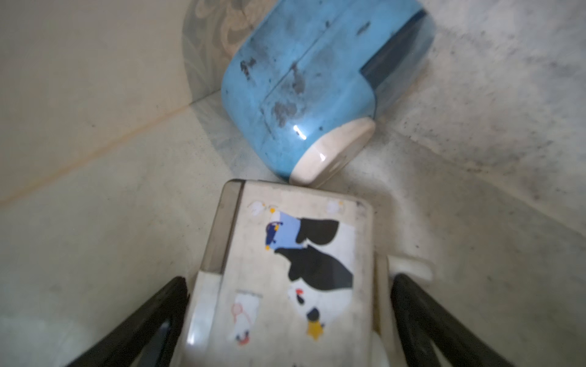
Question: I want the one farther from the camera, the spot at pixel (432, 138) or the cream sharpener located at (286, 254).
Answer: the spot at pixel (432, 138)

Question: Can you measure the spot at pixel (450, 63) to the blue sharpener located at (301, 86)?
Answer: 8.4 cm

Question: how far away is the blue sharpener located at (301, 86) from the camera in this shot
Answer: 7.8 cm

